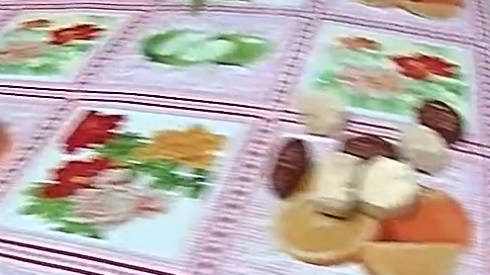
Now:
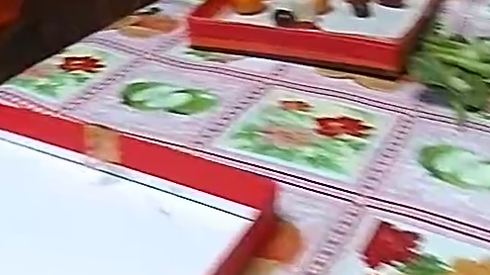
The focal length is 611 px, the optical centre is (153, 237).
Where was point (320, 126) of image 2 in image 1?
[53, 37]
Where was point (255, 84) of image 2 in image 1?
[5, 12]
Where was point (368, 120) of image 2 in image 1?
[102, 22]
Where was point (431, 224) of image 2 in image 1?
[139, 104]
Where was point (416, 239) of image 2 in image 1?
[120, 121]
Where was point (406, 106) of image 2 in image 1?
[144, 3]
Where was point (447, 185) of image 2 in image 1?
[165, 66]
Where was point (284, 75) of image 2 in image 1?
out of view
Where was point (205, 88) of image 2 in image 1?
out of view
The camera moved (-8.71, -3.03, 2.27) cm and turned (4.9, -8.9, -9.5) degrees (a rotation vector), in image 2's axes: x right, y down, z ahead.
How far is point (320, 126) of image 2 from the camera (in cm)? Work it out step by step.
In image 1: (53, 37)
Lens distortion: too large to triangulate
Estimated depth ≈ 35.8 cm
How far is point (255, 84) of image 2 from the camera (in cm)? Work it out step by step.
In image 1: (5, 12)
Lens distortion: too large to triangulate
Estimated depth ≈ 41.0 cm
